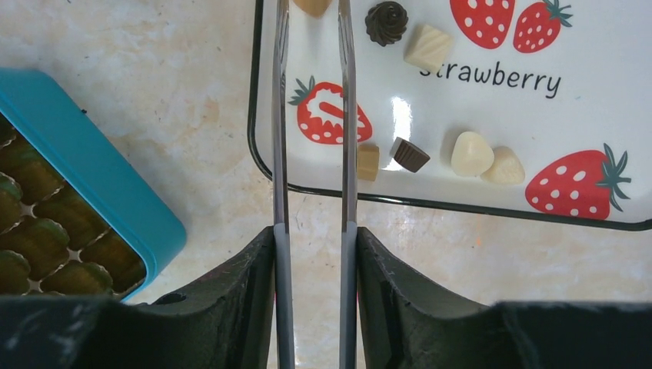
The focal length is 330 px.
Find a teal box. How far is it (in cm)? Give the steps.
Location: (44, 114)
Edges: (24, 69), (160, 270)
Span in pixels = √((160 - 24)² + (270 - 69)²) = 243 px
Actual span ≈ 17.6 cm
Distance = focal length · actual span / span in pixels = 330 · 17.6 / 243 = 23.9 cm
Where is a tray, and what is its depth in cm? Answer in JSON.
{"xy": [562, 117], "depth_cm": 25.8}
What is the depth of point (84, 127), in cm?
25.2
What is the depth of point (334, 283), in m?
0.300
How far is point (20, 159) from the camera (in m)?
0.236
